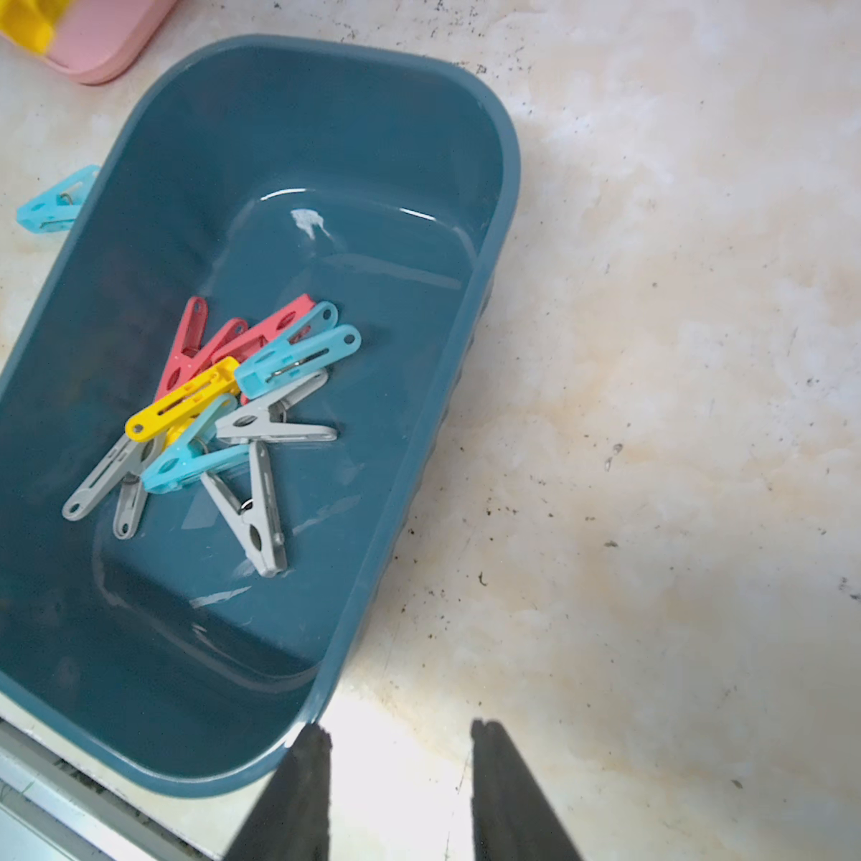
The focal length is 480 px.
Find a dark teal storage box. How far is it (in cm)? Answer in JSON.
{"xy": [315, 168], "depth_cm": 24.2}
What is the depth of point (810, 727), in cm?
16.2
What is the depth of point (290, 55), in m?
0.20
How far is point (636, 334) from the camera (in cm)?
19.9
